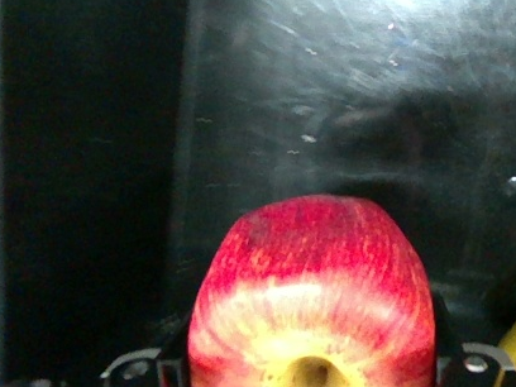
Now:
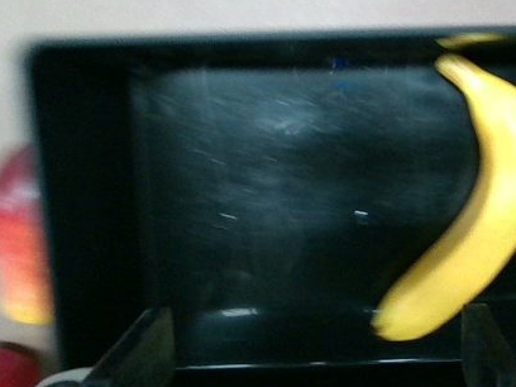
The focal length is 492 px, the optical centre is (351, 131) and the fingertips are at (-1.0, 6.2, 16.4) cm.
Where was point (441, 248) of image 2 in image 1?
out of view
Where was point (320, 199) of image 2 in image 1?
[459, 144]
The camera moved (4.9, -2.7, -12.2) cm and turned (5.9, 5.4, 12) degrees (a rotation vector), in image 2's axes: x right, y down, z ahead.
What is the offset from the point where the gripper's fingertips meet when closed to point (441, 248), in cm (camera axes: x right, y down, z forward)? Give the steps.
Match in image 1: out of view, so can't triangulate
Estimated depth ≈ 32.9 cm
Right of the camera = (x − centre x) × depth ÷ focal length = (441 − 351) × 32.9 ÷ 492 = 6.0 cm
Down from the camera = (y − centre y) × depth ÷ focal length = (248 − 131) × 32.9 ÷ 492 = 7.8 cm
From the fingertips = (right, down, depth) − fingertips = (6.0, 7.8, 32.9) − (-1.0, 6.2, 16.4) = (7.0, 1.6, 16.5) cm
Between the fingers? no
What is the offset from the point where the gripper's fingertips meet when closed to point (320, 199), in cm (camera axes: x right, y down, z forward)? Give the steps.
Match in image 1: (459, 144)
Lens distortion: small
Corrected for the turn = (459, 144) rotated by (-5.9, -5.4, -12) degrees = (418, 176)
Disparity in x = 418 − 320 = 98 px
Pixels from centre = 418 − 351 = 67 px
Depth = (focal length × move right − pixels from centre × move ahead) ÷ disparity = (492 × 4.9 − 67 × (-12.2)) ÷ 98 = (2410.8 − (-817.4)) ÷ 98 = 3228.2 ÷ 98 = 32.9 cm
Right of the camera = (x − centre x) × depth ÷ focal length = (320 − 351) × 32.9 ÷ 492 = -2.1 cm
Down from the camera = (y − centre y) × depth ÷ focal length = (199 − 131) × 32.9 ÷ 492 = 4.5 cm
From the fingertips = (right, down, depth) − fingertips = (-2.1, 4.5, 32.9) − (-1.0, 6.2, 16.4) = (-1.1, -1.7, 16.5) cm
Between the fingers? no
